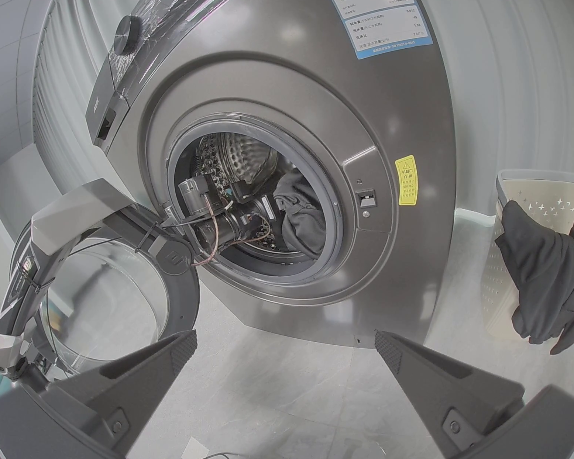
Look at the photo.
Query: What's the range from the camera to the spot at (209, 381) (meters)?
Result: 0.537 meters
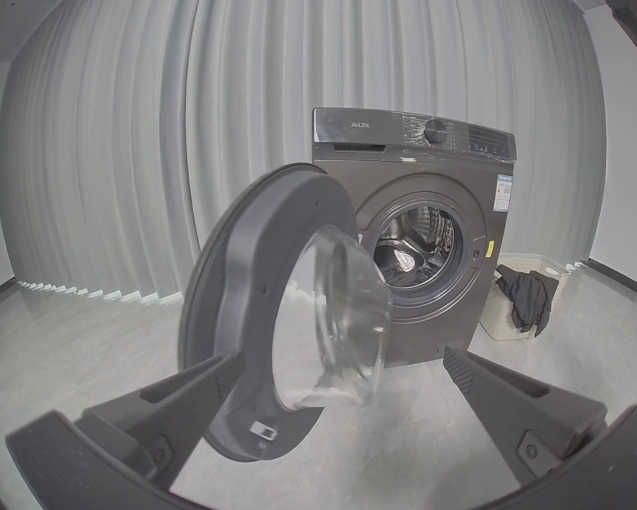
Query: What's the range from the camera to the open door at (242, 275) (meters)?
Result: 0.169 meters
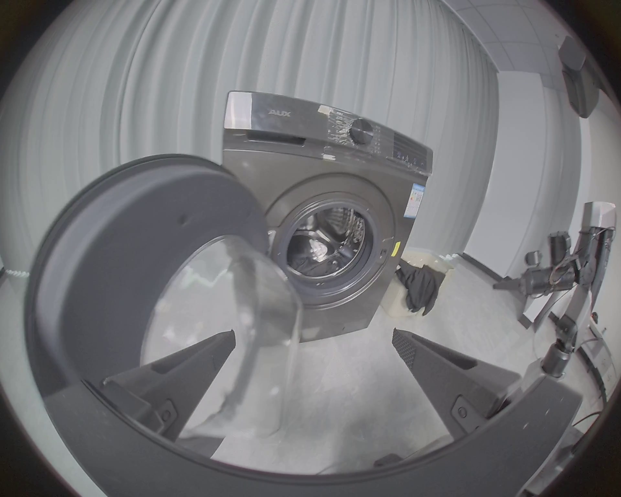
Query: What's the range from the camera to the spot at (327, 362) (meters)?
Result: 0.628 meters
